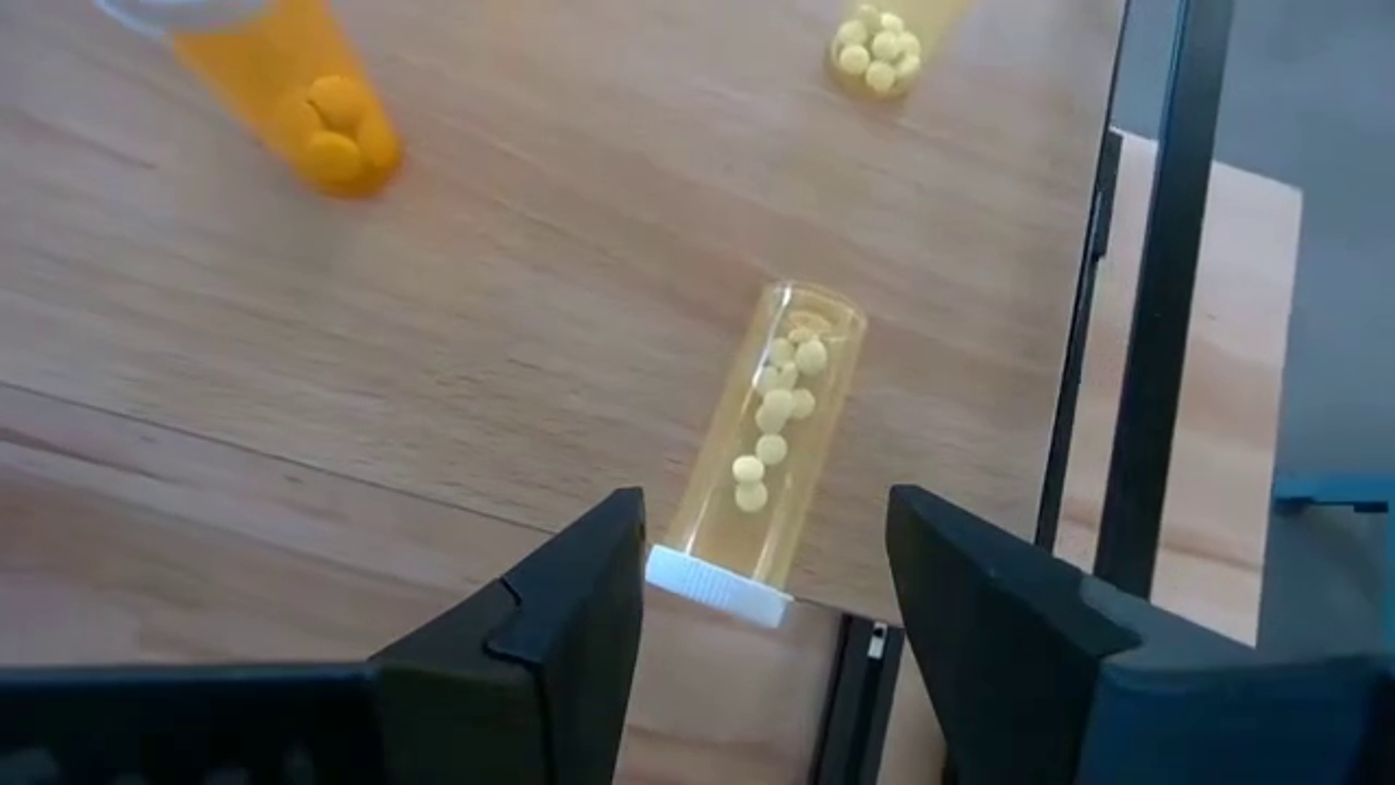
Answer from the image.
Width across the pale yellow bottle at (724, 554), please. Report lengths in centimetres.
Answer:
Roughly 2.5 centimetres
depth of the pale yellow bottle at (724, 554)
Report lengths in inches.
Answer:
Roughly 5.6 inches
